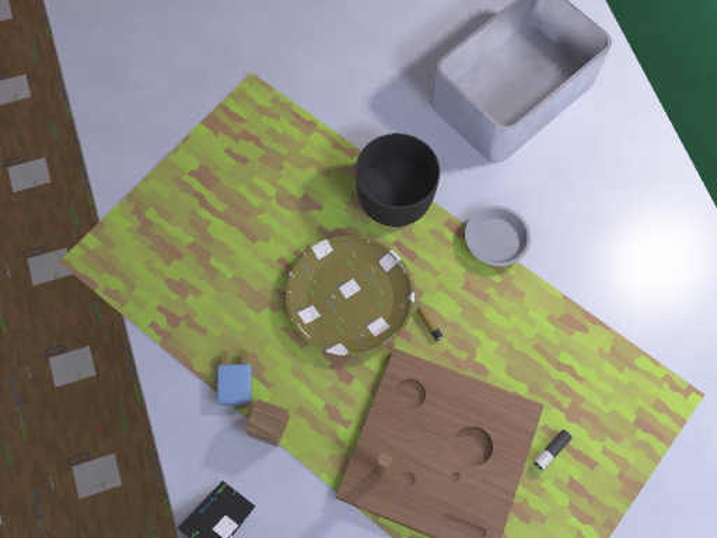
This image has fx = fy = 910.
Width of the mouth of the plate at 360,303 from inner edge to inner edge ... 14.3 centimetres
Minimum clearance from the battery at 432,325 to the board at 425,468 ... 2.8 centimetres
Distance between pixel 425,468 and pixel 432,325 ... 16.5 centimetres
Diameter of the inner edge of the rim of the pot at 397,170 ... 9.6 centimetres
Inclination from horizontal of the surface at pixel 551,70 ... 0°
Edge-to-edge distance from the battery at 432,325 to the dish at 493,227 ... 8.6 centimetres
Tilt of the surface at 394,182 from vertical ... 90°
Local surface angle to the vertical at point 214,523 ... 64°
